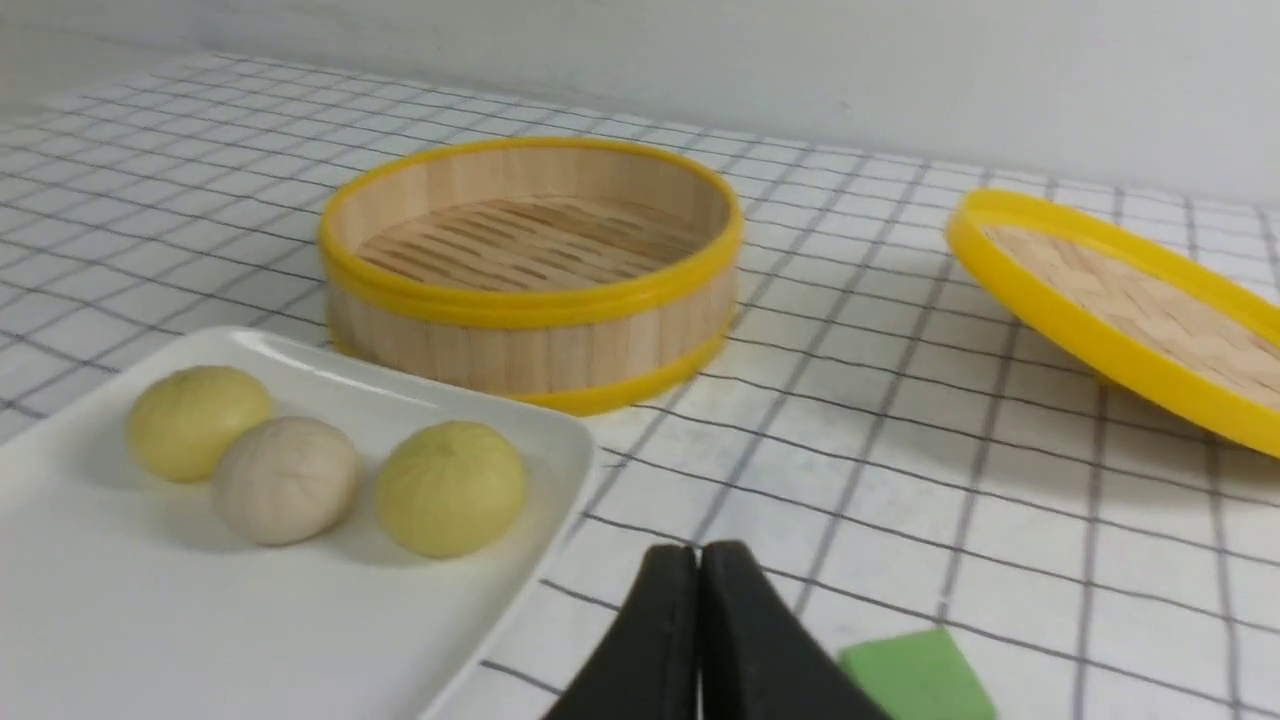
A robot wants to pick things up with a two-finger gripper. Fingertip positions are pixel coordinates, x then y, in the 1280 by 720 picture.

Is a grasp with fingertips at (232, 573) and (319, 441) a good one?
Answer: Yes

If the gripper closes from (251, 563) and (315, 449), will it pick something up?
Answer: Yes

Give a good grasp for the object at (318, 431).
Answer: [[204, 571], [392, 449]]

